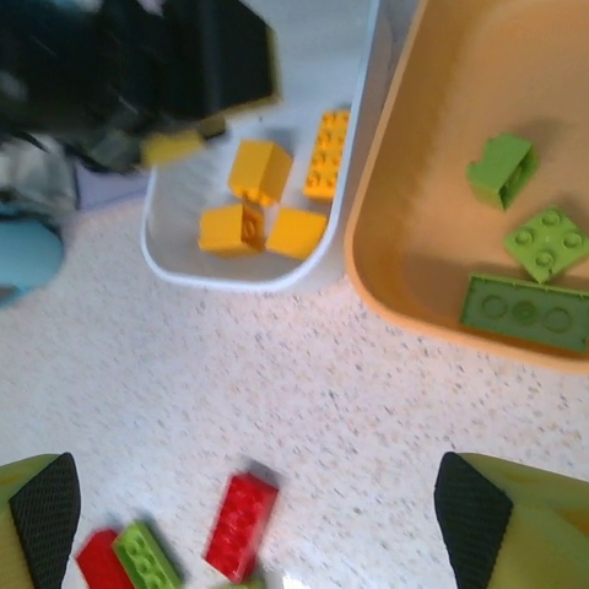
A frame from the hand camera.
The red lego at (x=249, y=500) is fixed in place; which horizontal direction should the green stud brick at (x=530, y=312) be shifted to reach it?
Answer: left
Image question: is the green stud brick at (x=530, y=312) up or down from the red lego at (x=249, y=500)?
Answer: up
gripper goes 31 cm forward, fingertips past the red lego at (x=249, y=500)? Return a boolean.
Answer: true
